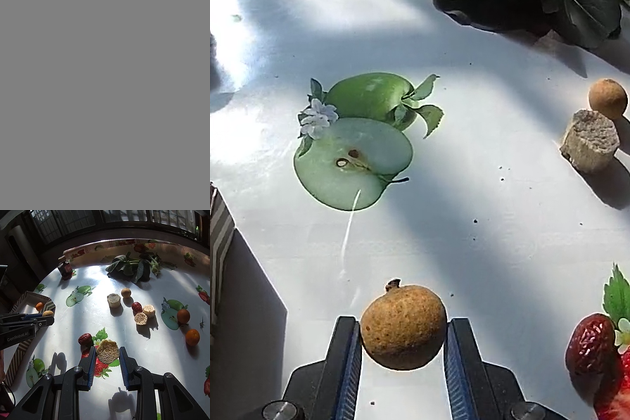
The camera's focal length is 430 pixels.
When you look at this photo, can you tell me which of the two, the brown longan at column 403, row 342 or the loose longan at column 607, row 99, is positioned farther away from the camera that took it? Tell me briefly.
The loose longan, it's more distant.
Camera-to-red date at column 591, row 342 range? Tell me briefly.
It's 6.4 in away.
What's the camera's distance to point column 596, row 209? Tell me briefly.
8.3 in, roughly.
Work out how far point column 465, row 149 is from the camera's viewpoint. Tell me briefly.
Estimated at 8.8 in.
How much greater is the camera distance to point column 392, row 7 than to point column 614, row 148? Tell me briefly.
My estimate is 2.9 in.
